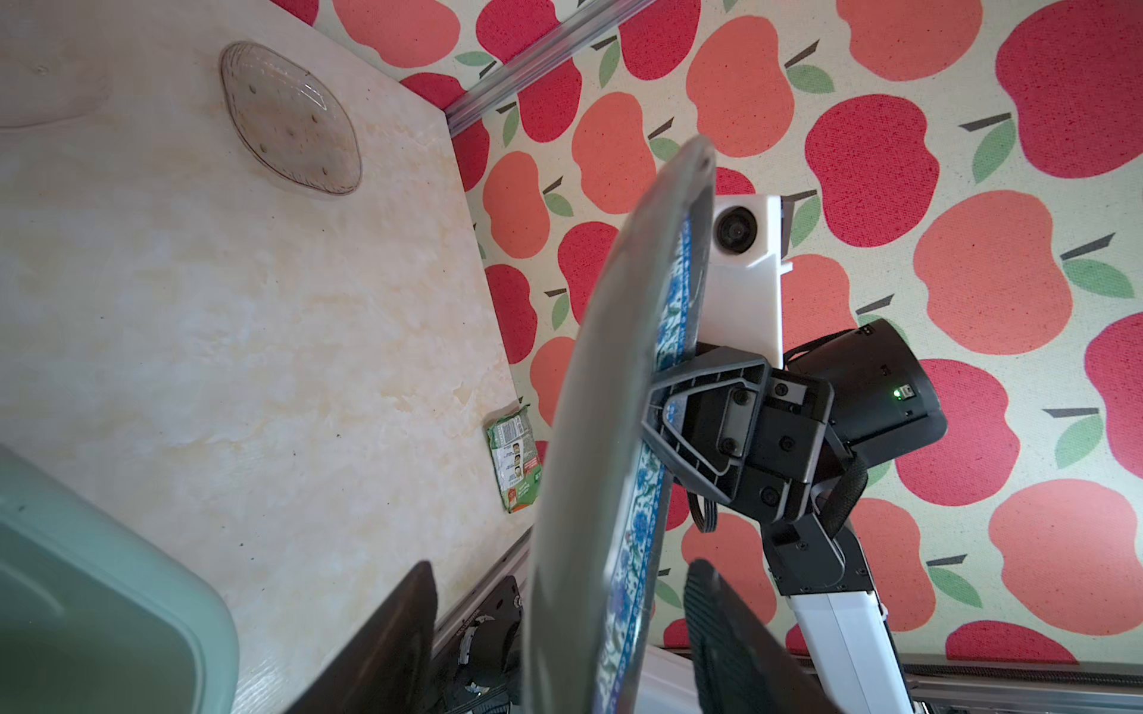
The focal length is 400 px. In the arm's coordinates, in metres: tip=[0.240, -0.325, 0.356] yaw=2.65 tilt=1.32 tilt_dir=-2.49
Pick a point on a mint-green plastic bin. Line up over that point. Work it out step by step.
Mint-green plastic bin: at (116, 630)
Going straight down, the gripper lands at: (231, 612)
Gap right in the image ≈ -0.023 m
Gap up in the image ≈ -0.006 m
Image right, in the arm's axes = (cos(yaw), sin(yaw)) = (cos(2.65), sin(2.65)) = (-0.882, 0.472)
Image up, in the arm's axes = (-sin(yaw), cos(yaw)) = (-0.472, -0.882)
Move = gap right · image right + gap up · image up = -0.023 · (-0.882, 0.472) + (-0.006) · (-0.472, -0.882) = (0.023, -0.006) m
New position = tip + move = (0.240, -0.325) + (0.023, -0.006) = (0.263, -0.331) m
Length of the move = √(0.023² + (-0.006)²) = 0.024 m
Lined up before the move (within 0.02 m)? 0.024 ≥ 0.02, so no
